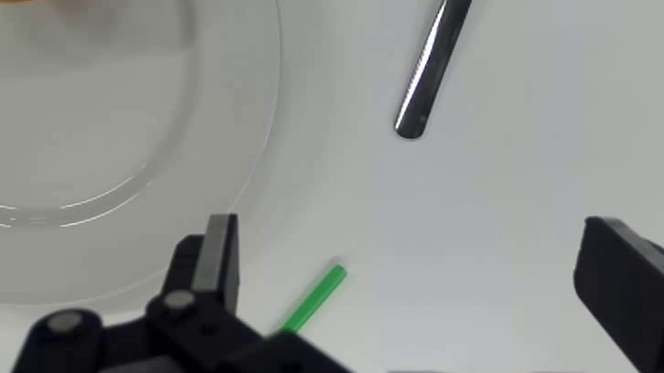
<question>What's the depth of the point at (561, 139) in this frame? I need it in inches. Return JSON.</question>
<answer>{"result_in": 12.9}</answer>
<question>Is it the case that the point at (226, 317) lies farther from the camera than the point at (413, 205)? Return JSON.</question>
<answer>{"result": false}</answer>
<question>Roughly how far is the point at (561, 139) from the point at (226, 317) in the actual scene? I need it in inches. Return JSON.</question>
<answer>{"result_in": 10.2}</answer>
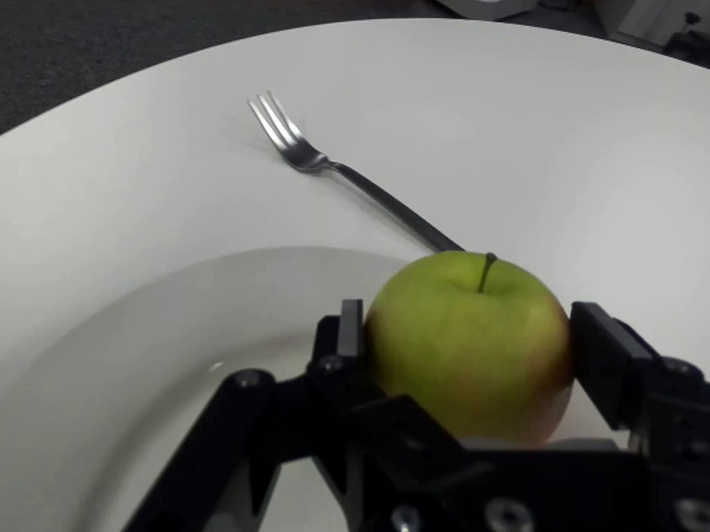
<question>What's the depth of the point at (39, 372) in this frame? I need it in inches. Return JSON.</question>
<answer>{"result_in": 7.2}</answer>
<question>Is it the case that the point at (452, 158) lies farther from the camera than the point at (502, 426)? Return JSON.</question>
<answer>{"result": true}</answer>
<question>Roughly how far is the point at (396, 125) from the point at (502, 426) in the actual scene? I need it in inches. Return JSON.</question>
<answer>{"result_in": 11.2}</answer>
